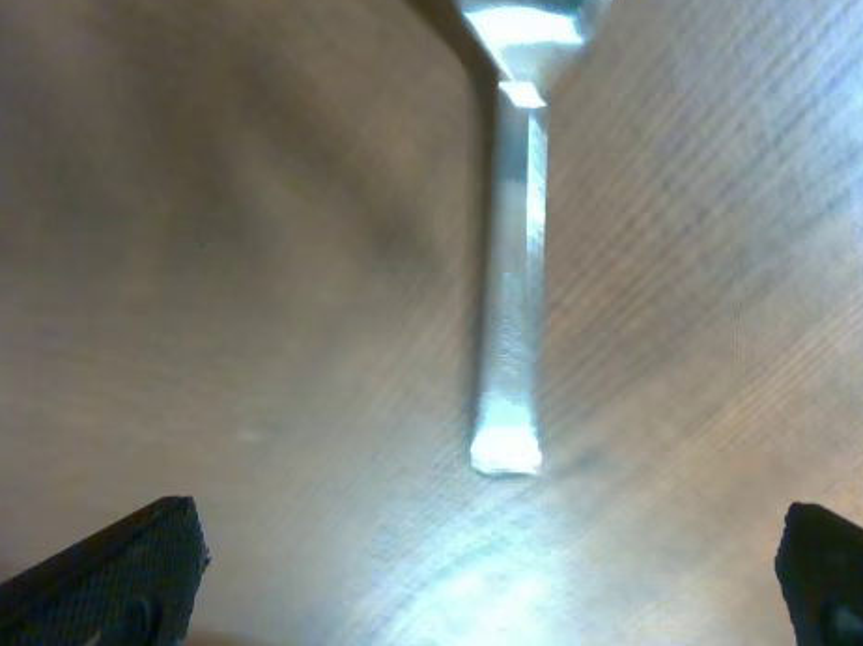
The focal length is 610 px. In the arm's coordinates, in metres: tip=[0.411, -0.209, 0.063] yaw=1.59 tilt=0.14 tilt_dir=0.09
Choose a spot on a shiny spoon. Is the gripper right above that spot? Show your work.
Shiny spoon: pixel (535, 14)
Where the gripper would land: (484, 301)
Error right in the image ≈ 0.009 m
Error up in the image ≈ 0.066 m
Image right, in the arm's axes = (cos(yaw), sin(yaw)) = (cos(1.59), sin(1.59)) = (-0.019, 1.000)
Image up, in the arm's axes = (-sin(yaw), cos(yaw)) = (-1.000, -0.019)
Move = error right × image right + error up × image up = 0.009 × (-0.019, 1.000) + 0.066 × (-1.000, -0.019) = (-0.066, 0.008) m
Goal = tip + move = (0.411, -0.209) + (-0.066, 0.008) = (0.345, -0.201) m
Length of the move = √((-0.066)² + 0.008²) = 0.066 m
Lined up (within 0.02 m)? 0.066 ≥ 0.02, so no
